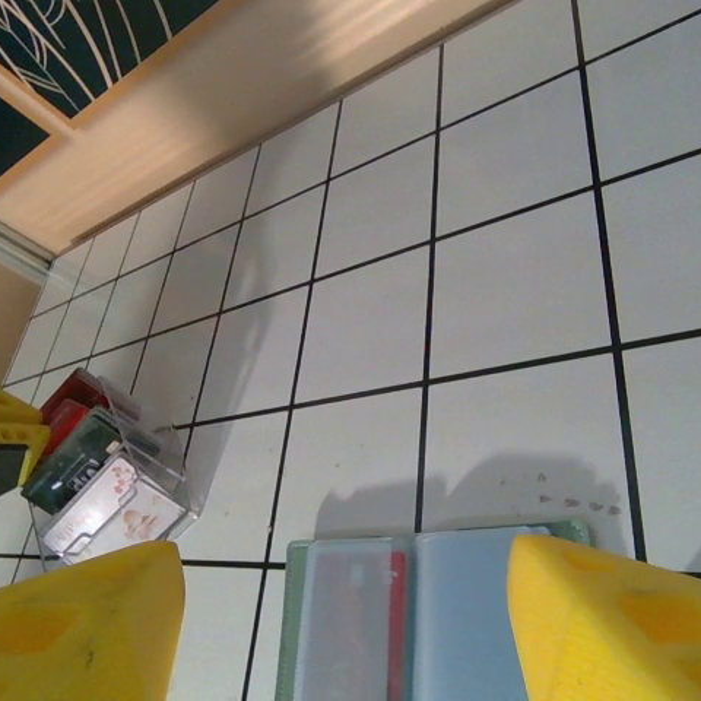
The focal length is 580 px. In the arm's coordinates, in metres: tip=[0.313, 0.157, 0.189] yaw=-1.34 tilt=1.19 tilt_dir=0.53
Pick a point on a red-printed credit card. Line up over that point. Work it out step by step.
Red-printed credit card: pixel (367, 621)
Going straight down, the gripper lands at: (632, 680)
Error right in the picture: about -0.107 m
Error up in the picture: about 0.032 m
Picture right, in the arm's axes = (cos(yaw), sin(yaw)) = (cos(-1.34), sin(-1.34)) = (0.229, -0.973)
Picture up, in the arm's axes = (-sin(yaw), cos(yaw)) = (0.973, 0.229)
Move = error right * picture right + error up * picture up = -0.107 * (0.229, -0.973) + 0.032 * (0.973, 0.229) = (0.007, 0.111) m
Goal = tip + move = (0.313, 0.157) + (0.007, 0.111) = (0.320, 0.268) m
Length of the move = sqrt(0.007^2 + 0.111^2) = 0.111 m
Lined up to begin with (within 0.02 m)? 0.111 >= 0.02, so no
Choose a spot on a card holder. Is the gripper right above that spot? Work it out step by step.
Card holder: pixel (476, 614)
Going straight down, the gripper lands at: (632, 680)
Error right in the picture: about -0.053 m
Error up in the picture: about 0.029 m
Picture right, in the arm's axes = (cos(yaw), sin(yaw)) = (cos(-1.34), sin(-1.34)) = (0.229, -0.973)
Picture up, in the arm's axes = (-sin(yaw), cos(yaw)) = (0.973, 0.229)
Move = error right * picture right + error up * picture up = -0.053 * (0.229, -0.973) + 0.029 * (0.973, 0.229) = (0.016, 0.058) m
Goal = tip + move = (0.313, 0.157) + (0.016, 0.058) = (0.329, 0.215) m
Length of the move = sqrt(0.016^2 + 0.058^2) = 0.060 m
Lined up (within 0.02 m)? 0.060 >= 0.02, so no
